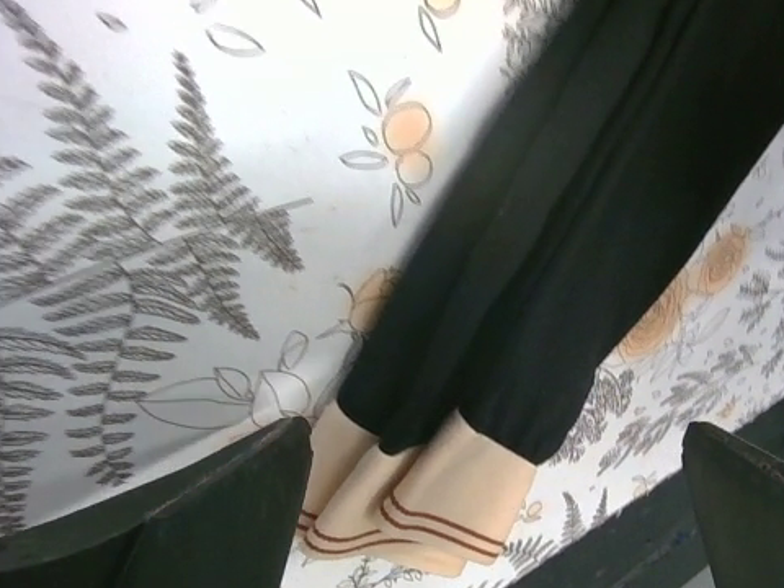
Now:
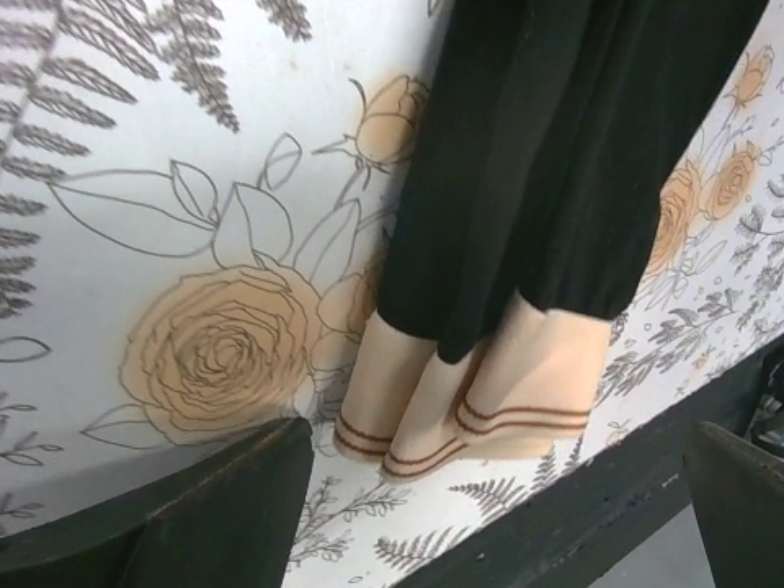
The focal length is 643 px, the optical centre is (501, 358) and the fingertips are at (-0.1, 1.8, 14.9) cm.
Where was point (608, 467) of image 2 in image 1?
[643, 514]
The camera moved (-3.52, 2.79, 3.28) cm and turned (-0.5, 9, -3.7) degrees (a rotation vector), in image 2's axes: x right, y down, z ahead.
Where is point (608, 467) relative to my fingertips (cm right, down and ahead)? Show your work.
Match in image 1: (643, 514)
Lens distortion: small
With the camera's turn undone = (643, 514) rotated by (0.5, -9, 3.7) degrees = (530, 510)
Shift in x = 530 - 608 = -78 px
Pixels from centre = 530 - 501 = 29 px
Depth = (focal length · move right - pixels from centre · move ahead) / shift = (643 · (-3.52) - 29 · 3.28) / (-78) = (-2263.36 - 95.12) / (-78) = -2358.48 / (-78) = 30.2 cm
Right of the camera = (x - centre x) · depth / focal length = (608 - 501) · 30.2 / 643 = 5.0 cm
Down from the camera = (y - centre y) · depth / focal length = (467 - 358) · 30.2 / 643 = 5.1 cm
Offset = (right, down, depth) - fingertips = (5.0, 5.1, 30.2) - (-0.1, 1.8, 14.9) = (5.1, 3.3, 15.3) cm
If I closed now, would that point be between the fingertips? no
